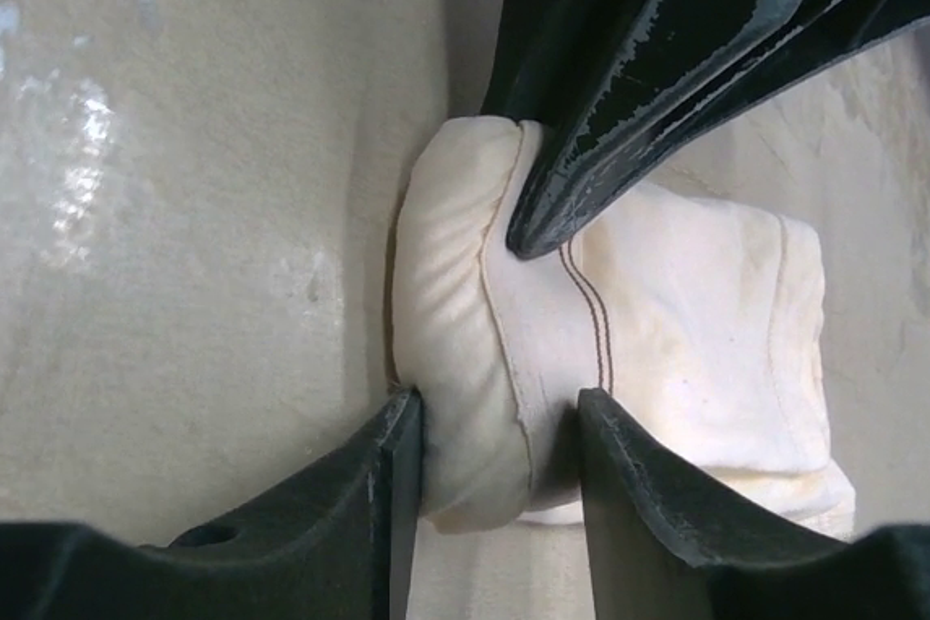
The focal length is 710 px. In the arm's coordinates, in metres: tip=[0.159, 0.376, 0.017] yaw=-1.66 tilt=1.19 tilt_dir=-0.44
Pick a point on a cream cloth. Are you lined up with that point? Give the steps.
Cream cloth: at (667, 314)
Where the gripper would land if lowered straight down: (499, 401)
Offset right in the picture: about 0.059 m
Offset up in the picture: about 0.025 m
Picture right, in the arm's axes = (cos(yaw), sin(yaw)) = (cos(-1.66), sin(-1.66)) = (-0.089, -0.996)
Picture up, in the arm's axes = (-sin(yaw), cos(yaw)) = (0.996, -0.089)
Move = offset right * picture right + offset up * picture up = 0.059 * (-0.089, -0.996) + 0.025 * (0.996, -0.089) = (0.020, -0.061) m
New position = tip + move = (0.159, 0.376) + (0.020, -0.061) = (0.179, 0.315) m
Distance to move = sqrt(0.020^2 + (-0.061)^2) = 0.064 m
Lined up (within 0.02 m)? 0.064 >= 0.02, so no
